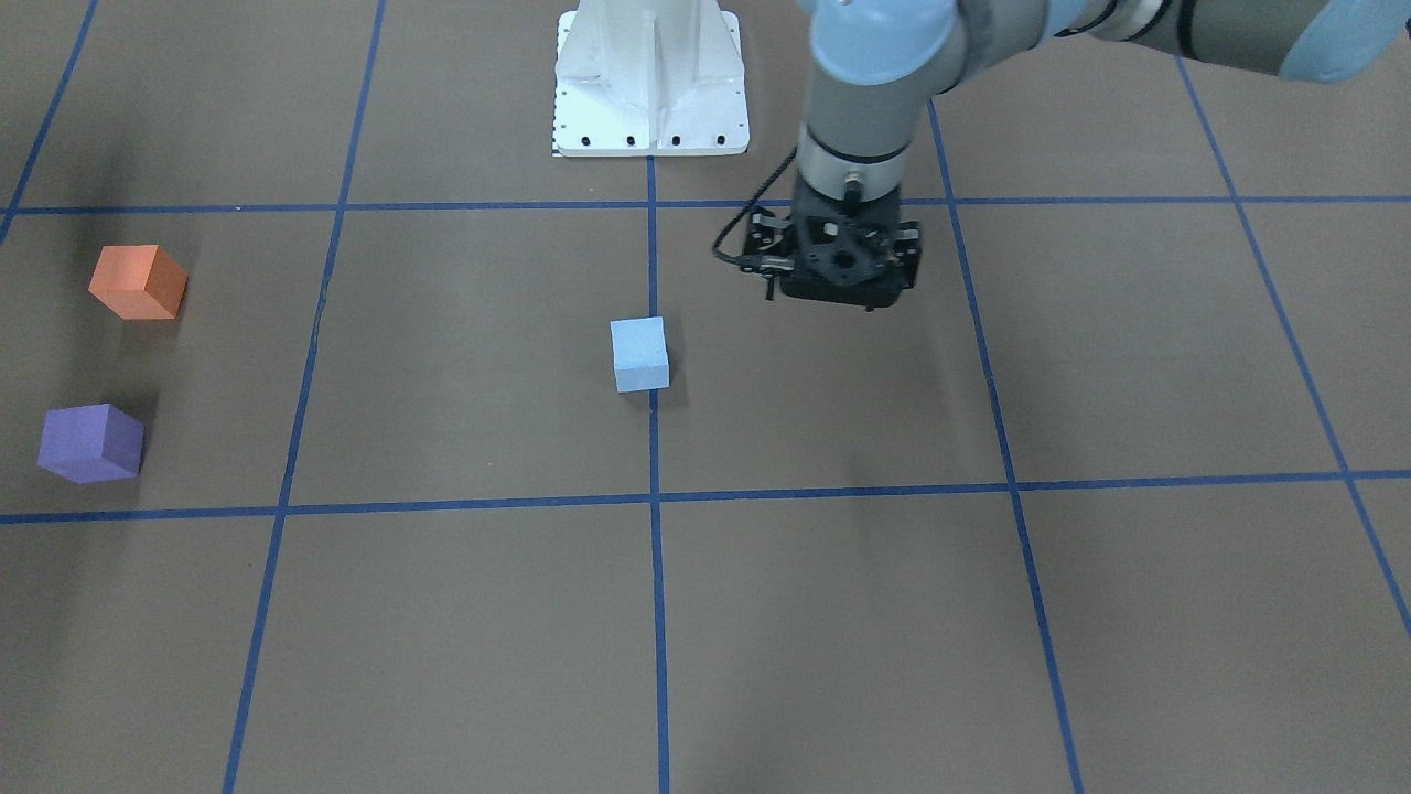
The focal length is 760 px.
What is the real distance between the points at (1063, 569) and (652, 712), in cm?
46.0
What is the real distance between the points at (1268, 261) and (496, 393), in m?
1.011
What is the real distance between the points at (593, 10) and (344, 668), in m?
0.814
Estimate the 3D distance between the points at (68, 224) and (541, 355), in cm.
61.7
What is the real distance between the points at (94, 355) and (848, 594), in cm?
88.6
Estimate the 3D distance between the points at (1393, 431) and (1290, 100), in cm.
53.0
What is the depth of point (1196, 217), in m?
1.026
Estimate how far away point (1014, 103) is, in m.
1.107
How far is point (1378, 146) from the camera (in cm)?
110.7
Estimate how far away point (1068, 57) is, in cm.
114.0
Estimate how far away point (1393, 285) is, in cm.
100.8
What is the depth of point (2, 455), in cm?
81.4
